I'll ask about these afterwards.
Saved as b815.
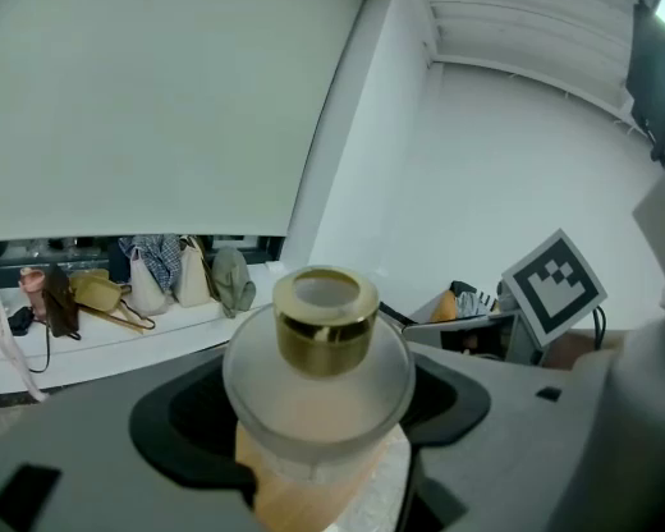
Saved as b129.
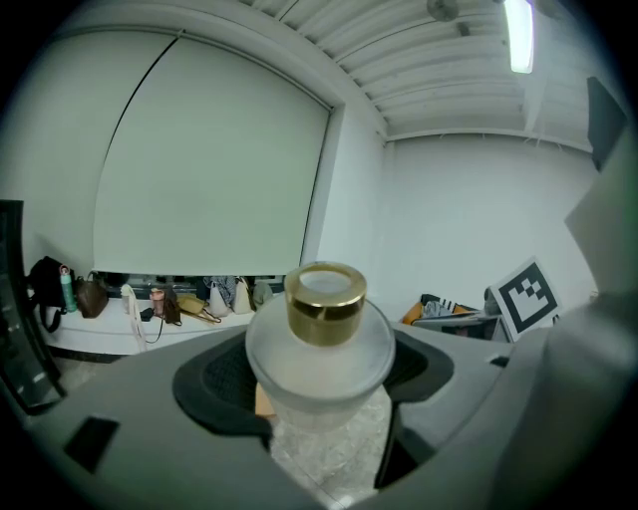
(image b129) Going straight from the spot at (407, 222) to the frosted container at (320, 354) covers 2124 millimeters.
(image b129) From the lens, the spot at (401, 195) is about 1858 millimeters away.
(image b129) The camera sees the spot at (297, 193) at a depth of 1386 millimeters.
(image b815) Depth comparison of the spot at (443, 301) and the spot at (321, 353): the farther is the spot at (443, 301).
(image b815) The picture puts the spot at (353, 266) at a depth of 1637 millimeters.
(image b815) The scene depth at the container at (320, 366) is 72 millimeters.
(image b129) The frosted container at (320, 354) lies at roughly 70 millimeters from the camera.
